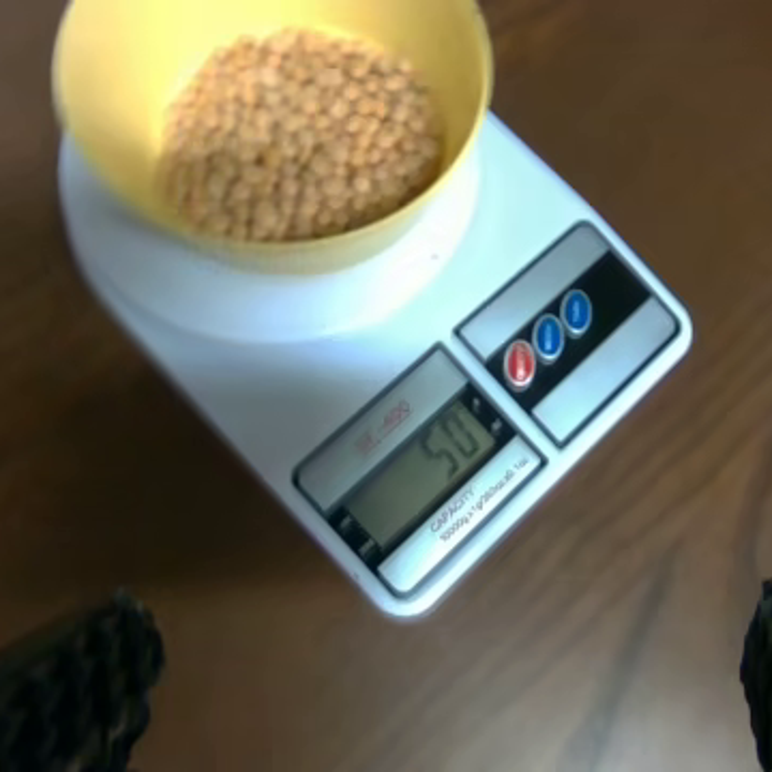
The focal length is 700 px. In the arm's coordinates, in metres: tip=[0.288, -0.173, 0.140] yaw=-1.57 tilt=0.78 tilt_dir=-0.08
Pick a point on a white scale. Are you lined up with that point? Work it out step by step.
White scale: pixel (412, 382)
Spot straight below the gripper: (420, 623)
Offset right in the picture ≈ -0.005 m
Offset up in the picture ≈ 0.078 m
Picture right, in the arm's axes = (cos(yaw), sin(yaw)) = (cos(-1.57), sin(-1.57)) = (0.001, -1.000)
Picture up, in the arm's axes = (-sin(yaw), cos(yaw)) = (1.000, 0.001)
Move = offset right · picture right + offset up · picture up = -0.005 · (0.001, -1.000) + 0.078 · (1.000, 0.001) = (0.078, 0.005) m
Target = tip + move = (0.288, -0.173) + (0.078, 0.005) = (0.366, -0.168) m
Distance to move = √(0.078² + 0.005²) = 0.078 m
Lined up (within 0.02 m)? 0.078 ≥ 0.02, so no
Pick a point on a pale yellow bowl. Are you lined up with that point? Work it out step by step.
Pale yellow bowl: pixel (136, 43)
Spot straight below the gripper: (420, 623)
Offset right in the picture ≈ -0.093 m
Offset up in the picture ≈ 0.168 m
Picture right, in the arm's axes = (cos(yaw), sin(yaw)) = (cos(-1.57), sin(-1.57)) = (0.001, -1.000)
Picture up, in the arm's axes = (-sin(yaw), cos(yaw)) = (1.000, 0.001)
Move = offset right · picture right + offset up · picture up = -0.093 · (0.001, -1.000) + 0.168 · (1.000, 0.001) = (0.168, 0.093) m
Target = tip + move = (0.288, -0.173) + (0.168, 0.093) = (0.456, -0.080) m
Distance to move = √(0.168² + 0.093²) = 0.192 m
Lined up (within 0.02 m)? 0.192 ≥ 0.02, so no
